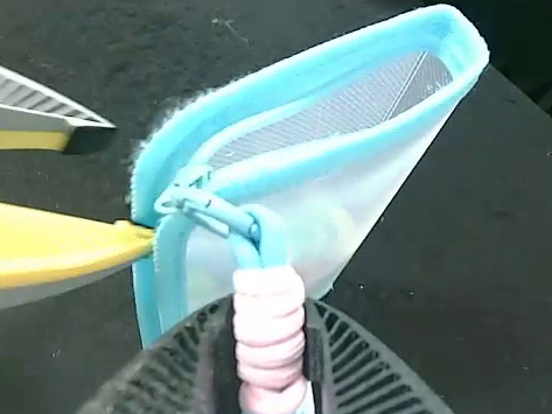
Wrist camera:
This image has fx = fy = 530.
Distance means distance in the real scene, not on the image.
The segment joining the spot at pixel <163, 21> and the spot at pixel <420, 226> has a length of 25.9 cm.
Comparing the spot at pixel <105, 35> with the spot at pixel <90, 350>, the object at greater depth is the spot at pixel <105, 35>.
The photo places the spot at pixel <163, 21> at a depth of 43.3 cm.
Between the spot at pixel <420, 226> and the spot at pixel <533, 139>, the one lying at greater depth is the spot at pixel <533, 139>.
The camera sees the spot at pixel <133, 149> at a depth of 37.1 cm.
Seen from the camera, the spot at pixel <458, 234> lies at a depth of 38.3 cm.
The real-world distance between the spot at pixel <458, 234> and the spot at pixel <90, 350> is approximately 25.9 cm.
